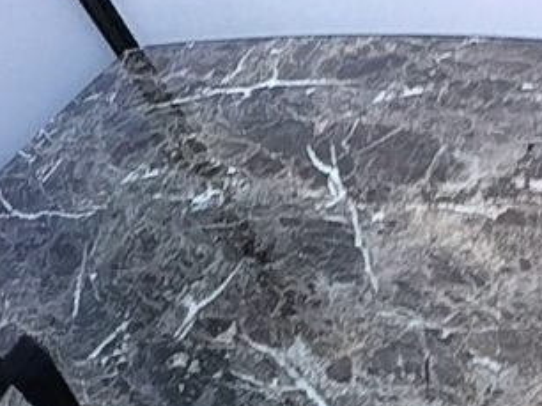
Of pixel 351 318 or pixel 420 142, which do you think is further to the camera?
pixel 420 142

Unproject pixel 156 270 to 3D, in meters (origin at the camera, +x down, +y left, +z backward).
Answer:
(0.051, 0.087, -0.454)

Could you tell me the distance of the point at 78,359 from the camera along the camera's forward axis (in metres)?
0.41

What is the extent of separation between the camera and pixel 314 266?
389mm

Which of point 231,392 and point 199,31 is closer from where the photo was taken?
point 231,392

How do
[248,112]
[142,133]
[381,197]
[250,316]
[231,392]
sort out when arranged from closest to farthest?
[231,392], [250,316], [381,197], [248,112], [142,133]

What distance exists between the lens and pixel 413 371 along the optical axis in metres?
0.30

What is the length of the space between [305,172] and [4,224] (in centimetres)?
36.0

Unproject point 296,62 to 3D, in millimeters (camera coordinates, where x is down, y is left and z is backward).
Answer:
(-142, -28, -610)

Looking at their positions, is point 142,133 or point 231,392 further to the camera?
point 142,133

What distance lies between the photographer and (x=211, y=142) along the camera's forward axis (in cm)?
55.9

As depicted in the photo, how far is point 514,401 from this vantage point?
269mm

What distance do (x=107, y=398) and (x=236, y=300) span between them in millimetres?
108

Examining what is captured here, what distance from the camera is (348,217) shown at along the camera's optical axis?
411 mm

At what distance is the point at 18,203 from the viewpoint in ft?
2.13

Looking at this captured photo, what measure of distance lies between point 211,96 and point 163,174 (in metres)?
0.12

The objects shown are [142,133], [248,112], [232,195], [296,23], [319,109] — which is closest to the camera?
[232,195]

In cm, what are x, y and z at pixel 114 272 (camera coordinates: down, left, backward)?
(5.5, 12.6, -47.3)

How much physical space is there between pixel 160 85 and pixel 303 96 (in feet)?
0.75

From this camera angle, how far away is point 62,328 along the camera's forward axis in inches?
17.63

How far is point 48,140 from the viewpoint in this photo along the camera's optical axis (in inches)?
29.32

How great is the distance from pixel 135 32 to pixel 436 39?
20.32 inches

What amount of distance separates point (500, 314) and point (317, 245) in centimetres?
13.7
